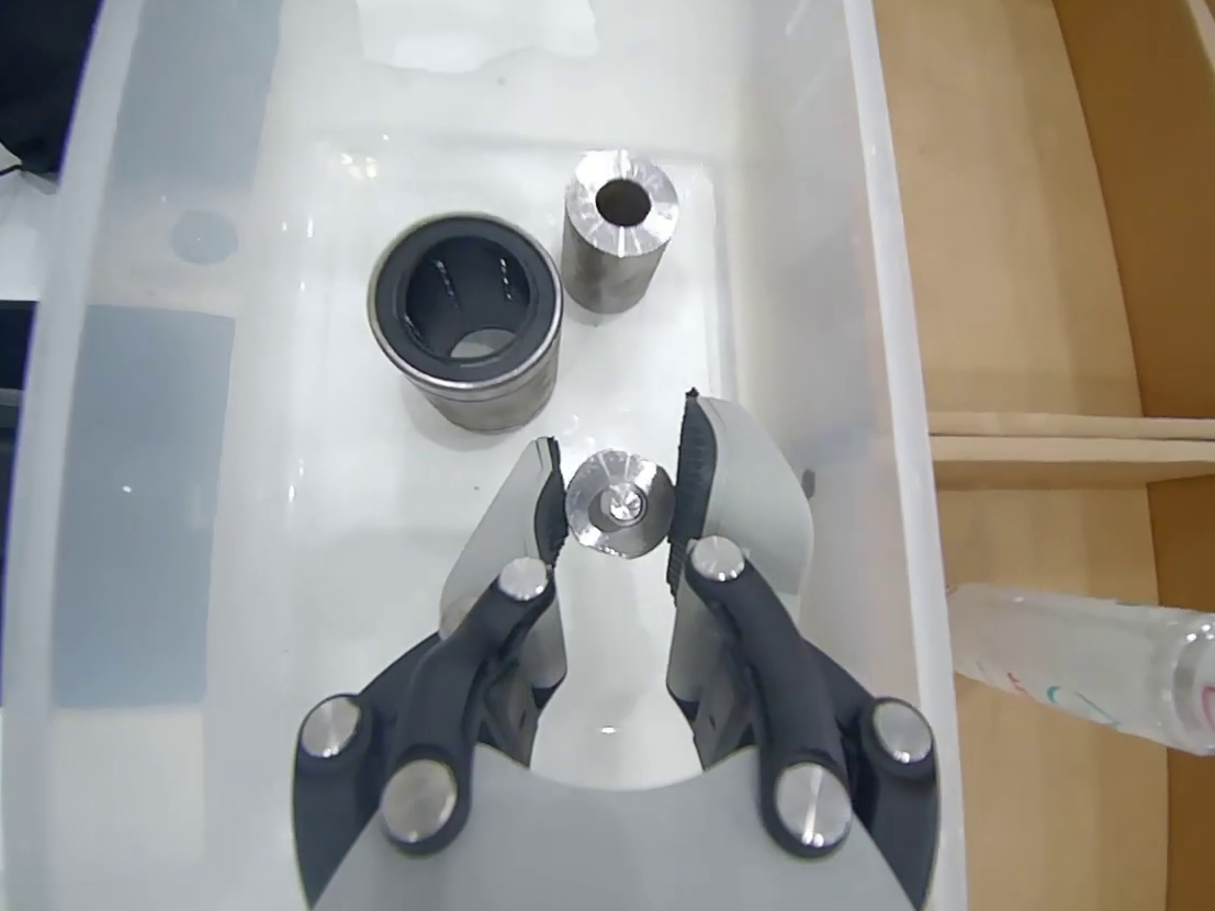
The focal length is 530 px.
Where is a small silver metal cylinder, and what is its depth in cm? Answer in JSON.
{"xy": [620, 202], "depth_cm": 17.7}
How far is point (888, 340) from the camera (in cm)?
12.9
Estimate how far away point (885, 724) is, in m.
0.07
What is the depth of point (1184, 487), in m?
0.23
